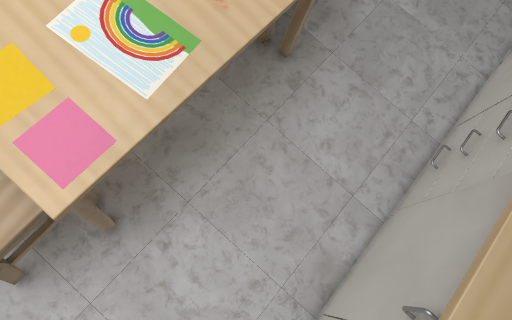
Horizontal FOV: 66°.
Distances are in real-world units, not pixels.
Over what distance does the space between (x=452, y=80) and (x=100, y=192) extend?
62.73 inches

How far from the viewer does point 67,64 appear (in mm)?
906

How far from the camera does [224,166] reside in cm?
151.0

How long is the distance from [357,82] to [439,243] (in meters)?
0.908

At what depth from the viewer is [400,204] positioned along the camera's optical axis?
155.9 centimetres

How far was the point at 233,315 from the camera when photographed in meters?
1.361

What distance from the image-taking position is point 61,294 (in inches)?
50.70

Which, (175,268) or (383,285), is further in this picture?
(175,268)

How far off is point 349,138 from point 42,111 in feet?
3.789

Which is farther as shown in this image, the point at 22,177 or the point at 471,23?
the point at 471,23

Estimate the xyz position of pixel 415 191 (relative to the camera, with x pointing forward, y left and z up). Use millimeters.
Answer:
(1476, -597, -118)

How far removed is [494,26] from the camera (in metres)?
1.964

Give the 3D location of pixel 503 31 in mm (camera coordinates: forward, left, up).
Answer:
(1965, -1233, 640)

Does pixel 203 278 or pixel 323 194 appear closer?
pixel 203 278

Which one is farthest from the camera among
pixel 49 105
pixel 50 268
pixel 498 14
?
pixel 498 14

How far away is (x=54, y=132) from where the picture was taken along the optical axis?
2.809ft

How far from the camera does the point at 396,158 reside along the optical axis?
5.416 ft

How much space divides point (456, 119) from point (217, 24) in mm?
1258

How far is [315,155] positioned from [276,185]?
209 millimetres

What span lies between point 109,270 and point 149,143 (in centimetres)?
47.1

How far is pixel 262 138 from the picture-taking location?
157.1 cm

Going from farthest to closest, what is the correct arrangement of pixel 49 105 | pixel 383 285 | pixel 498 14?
pixel 498 14, pixel 383 285, pixel 49 105

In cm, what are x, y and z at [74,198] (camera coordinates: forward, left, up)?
(82.5, 37.9, -8.0)
